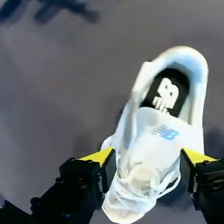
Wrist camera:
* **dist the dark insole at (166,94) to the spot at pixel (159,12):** 18.3 centimetres
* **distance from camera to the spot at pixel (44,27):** 26.3 centimetres
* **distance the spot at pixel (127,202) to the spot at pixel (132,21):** 30.0 centimetres
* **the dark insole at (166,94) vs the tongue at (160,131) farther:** The dark insole
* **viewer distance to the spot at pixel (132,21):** 24.3 centimetres
